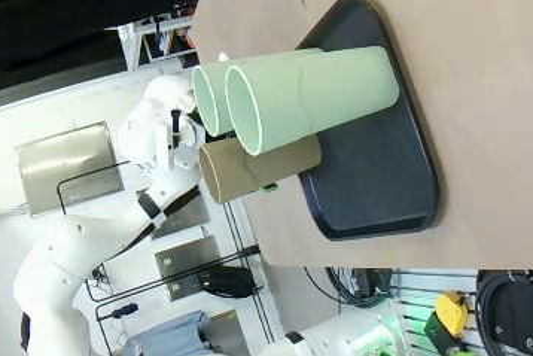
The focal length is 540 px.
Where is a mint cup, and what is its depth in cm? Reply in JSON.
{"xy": [280, 99], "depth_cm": 46.9}
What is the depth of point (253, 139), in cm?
52.3
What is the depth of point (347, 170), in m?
0.693
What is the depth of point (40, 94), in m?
3.967
